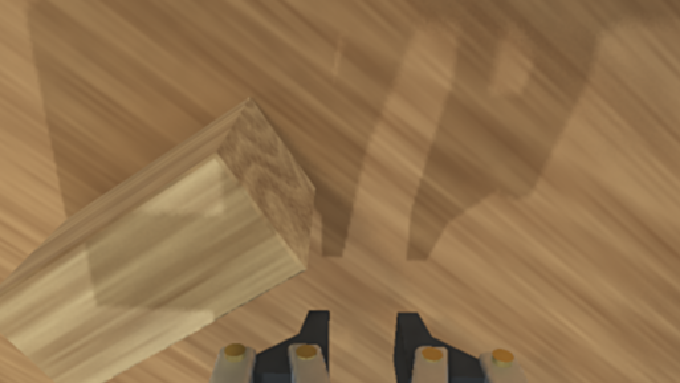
[request] How do I reposition the tool tip sideways and up or down so it's aimed at the block @ column 161, row 255 (cm)?
[reply] 4.0 cm to the left, then 3.6 cm up
[request] What's the lateral misalignment of the surface at column 424, row 252 relative to the jaws (cm)?
[reply] 1.7 cm to the right
[request] What does the arm have to do, in the gripper's frame, to bring its fingertips to the surface at column 510, row 51 (cm)?
[reply] 3.3 cm to the right, then 6.8 cm up, then 1.6 cm forward
[request] Give the along-axis distance from the fingertip plane to the surface at column 424, row 252. Answer in cm.
[reply] 1.7 cm
